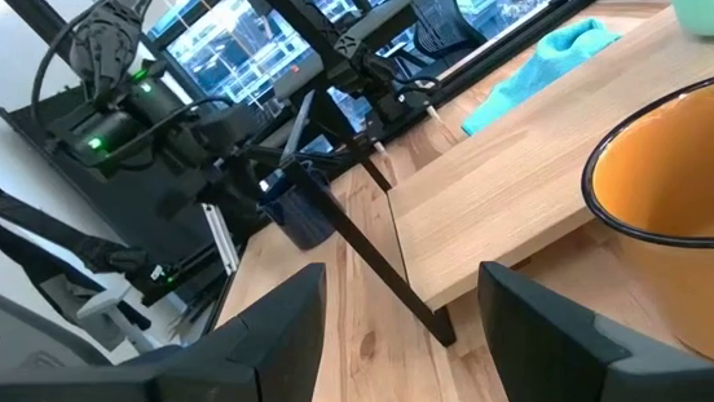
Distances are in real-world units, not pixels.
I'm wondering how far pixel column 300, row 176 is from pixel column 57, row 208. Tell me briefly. 326.5 cm
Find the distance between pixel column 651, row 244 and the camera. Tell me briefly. Roughly 15.5 cm.
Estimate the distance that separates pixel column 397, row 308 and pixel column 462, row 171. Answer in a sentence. They're about 14.0 cm apart.
